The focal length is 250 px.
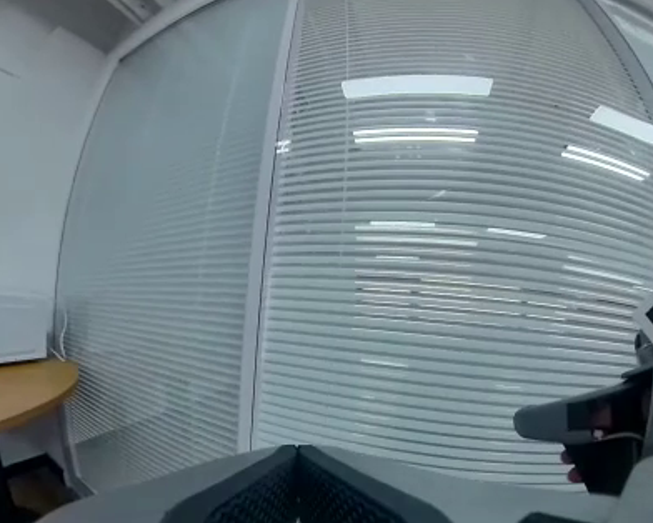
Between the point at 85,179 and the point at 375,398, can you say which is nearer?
the point at 375,398

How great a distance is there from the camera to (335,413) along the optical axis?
407 millimetres

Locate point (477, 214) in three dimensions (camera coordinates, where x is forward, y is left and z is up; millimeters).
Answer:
(441, -274, 95)

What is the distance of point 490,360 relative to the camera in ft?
1.224

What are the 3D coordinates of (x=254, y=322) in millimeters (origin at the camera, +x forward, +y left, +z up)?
(481, 146, -120)

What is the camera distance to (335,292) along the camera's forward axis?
0.468m

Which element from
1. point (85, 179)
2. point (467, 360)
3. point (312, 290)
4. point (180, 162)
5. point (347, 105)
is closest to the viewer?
point (467, 360)

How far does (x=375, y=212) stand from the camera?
19.16 inches

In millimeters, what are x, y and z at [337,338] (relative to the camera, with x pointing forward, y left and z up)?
(445, -21, -141)

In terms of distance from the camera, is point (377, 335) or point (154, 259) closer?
point (377, 335)

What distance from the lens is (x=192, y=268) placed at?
571 mm

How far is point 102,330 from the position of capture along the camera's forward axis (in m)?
0.631

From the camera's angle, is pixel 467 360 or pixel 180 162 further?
pixel 180 162

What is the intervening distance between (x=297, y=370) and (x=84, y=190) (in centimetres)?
120.6

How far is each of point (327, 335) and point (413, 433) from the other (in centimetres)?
24.1

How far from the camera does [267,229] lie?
52.7cm

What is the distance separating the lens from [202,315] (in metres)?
0.534

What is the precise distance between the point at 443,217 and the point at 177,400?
2.399ft

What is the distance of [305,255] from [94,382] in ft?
2.909

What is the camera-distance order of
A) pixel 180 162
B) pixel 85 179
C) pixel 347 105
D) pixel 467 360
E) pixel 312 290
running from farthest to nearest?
pixel 85 179 → pixel 180 162 → pixel 347 105 → pixel 312 290 → pixel 467 360

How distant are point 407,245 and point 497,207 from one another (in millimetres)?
187

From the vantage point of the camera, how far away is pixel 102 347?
2.023ft

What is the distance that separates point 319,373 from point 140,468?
2.340ft
